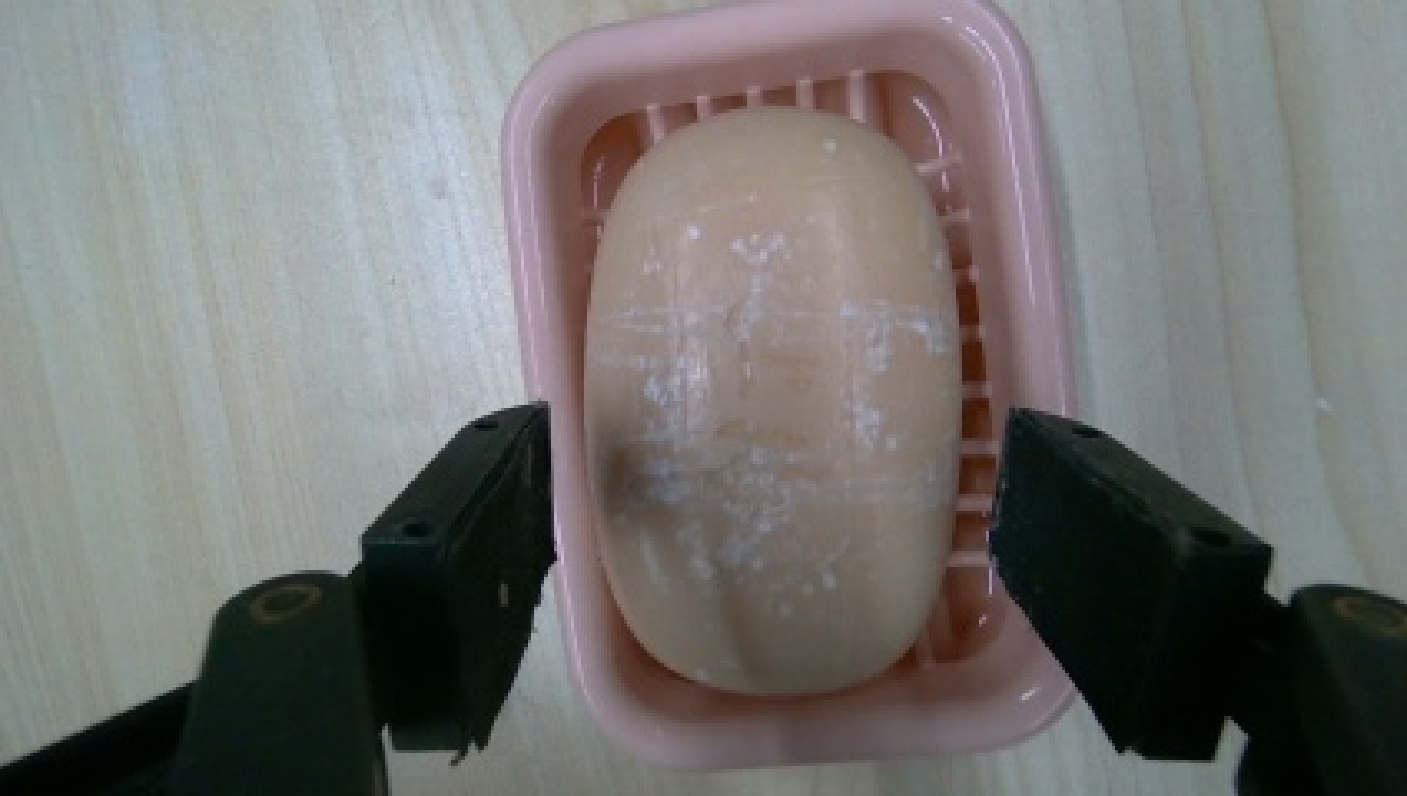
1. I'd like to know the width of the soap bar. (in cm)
About 5.6 centimetres across.
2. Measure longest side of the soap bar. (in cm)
Roughly 8.8 centimetres.
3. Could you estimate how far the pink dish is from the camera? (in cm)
About 11.3 centimetres.
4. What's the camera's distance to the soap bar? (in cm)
About 10.2 centimetres from the camera.
